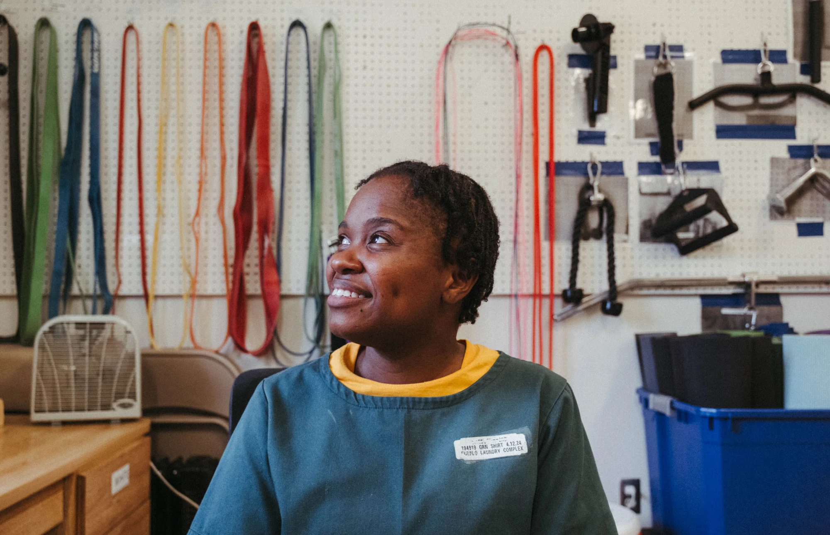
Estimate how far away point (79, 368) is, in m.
1.515
